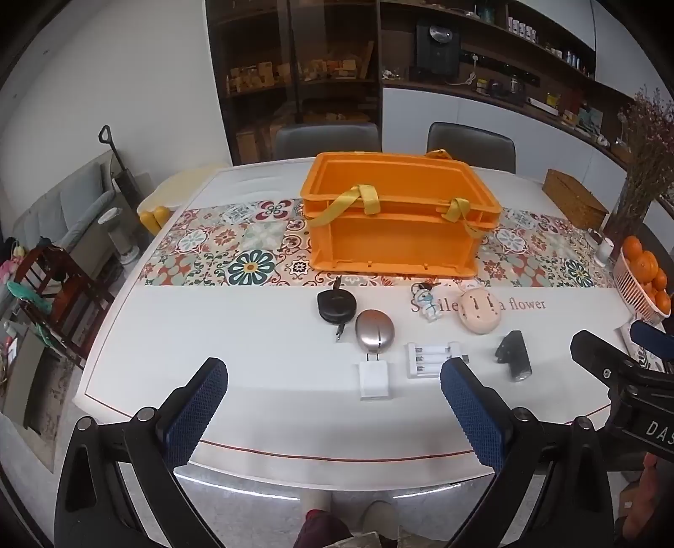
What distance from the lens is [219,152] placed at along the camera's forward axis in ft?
4.99

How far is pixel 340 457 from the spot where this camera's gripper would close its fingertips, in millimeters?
195

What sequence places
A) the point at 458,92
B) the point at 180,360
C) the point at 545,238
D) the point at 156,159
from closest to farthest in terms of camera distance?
1. the point at 180,360
2. the point at 545,238
3. the point at 458,92
4. the point at 156,159

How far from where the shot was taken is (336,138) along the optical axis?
79.1 cm

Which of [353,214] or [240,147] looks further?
[240,147]

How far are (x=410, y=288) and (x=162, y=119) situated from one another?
1989 millimetres

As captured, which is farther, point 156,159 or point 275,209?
point 156,159

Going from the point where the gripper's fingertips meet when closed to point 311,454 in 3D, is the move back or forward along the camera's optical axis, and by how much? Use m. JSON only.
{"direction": "forward", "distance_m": 0.119}

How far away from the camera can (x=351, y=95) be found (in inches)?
55.49

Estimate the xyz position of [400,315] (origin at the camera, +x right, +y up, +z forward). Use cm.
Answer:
(9.9, -4.3, 37.3)

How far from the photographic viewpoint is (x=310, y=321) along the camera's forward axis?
0.38 meters

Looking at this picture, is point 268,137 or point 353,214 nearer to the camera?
point 353,214

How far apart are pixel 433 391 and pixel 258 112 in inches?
65.93

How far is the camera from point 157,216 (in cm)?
119.1

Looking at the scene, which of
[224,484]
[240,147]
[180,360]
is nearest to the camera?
[180,360]

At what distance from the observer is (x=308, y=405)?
0.29m

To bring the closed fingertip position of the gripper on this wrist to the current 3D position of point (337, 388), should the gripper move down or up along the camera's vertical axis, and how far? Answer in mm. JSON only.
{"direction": "down", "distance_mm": 91}

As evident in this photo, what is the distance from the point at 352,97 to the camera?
141.9 centimetres

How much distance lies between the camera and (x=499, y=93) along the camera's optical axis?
99.1 centimetres

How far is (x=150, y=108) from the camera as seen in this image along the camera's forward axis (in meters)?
1.16

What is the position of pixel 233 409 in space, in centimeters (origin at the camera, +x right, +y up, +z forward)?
(-12.8, -15.6, 28.7)

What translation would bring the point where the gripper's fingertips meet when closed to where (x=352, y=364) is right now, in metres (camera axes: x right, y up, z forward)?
(0.024, -0.066, 0.196)

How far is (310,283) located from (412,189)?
0.905 ft

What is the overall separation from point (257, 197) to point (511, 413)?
0.69m

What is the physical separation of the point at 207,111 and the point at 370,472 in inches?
75.92

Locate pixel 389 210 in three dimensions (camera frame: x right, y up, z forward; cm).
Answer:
(7.6, 10.4, 33.8)

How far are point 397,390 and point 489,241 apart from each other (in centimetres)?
38.9
